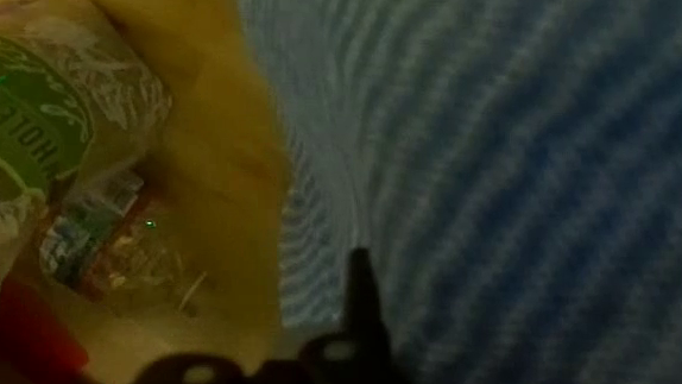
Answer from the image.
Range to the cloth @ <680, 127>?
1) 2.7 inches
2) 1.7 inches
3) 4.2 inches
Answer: 3)
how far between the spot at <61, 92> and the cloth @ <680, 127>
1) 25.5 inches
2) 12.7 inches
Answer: 2)
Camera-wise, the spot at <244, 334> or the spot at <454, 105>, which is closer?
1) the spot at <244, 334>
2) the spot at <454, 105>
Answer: 2)
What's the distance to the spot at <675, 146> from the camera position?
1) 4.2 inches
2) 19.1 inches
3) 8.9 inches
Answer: 1)
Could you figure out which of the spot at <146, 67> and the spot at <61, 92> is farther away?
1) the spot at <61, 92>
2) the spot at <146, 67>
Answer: 2)
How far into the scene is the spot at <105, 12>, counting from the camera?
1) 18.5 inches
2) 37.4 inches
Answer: 1)
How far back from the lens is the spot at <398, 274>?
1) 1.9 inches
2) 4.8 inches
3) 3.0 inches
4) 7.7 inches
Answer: 2)
